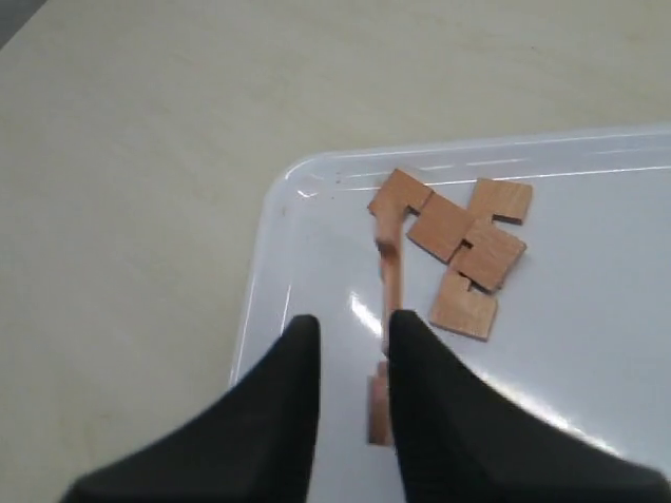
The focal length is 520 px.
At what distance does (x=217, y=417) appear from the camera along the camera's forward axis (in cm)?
7.5

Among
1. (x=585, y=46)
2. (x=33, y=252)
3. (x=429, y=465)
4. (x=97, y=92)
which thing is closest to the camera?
(x=429, y=465)

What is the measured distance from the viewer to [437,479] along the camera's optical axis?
6.6 centimetres

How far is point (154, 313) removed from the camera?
0.285 metres

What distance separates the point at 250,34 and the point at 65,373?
243 millimetres

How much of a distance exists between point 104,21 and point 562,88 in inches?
13.81

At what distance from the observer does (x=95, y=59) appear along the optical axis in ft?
1.302

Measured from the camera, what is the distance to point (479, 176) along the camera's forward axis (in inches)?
10.14

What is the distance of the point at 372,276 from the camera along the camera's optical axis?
254 mm

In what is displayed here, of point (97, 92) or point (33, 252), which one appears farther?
point (97, 92)

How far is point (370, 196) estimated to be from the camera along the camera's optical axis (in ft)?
0.894

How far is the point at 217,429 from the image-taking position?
0.232 feet

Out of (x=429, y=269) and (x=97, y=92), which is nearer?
(x=429, y=269)

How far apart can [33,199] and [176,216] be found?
0.391 feet

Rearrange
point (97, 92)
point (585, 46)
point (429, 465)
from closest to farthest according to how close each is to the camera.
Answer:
1. point (429, 465)
2. point (585, 46)
3. point (97, 92)

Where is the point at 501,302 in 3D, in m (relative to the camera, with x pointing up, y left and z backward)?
(-0.022, -0.073, -0.231)

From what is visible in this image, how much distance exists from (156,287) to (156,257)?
1.8 cm

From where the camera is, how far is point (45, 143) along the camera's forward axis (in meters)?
0.373

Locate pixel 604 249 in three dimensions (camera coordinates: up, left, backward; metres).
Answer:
(0.001, -0.116, -0.227)

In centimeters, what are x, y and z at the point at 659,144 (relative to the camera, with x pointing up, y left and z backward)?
(4.8, -14.6, -23.5)

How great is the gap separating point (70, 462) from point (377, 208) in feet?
0.653

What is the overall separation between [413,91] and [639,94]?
113 mm

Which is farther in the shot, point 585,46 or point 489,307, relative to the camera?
point 585,46
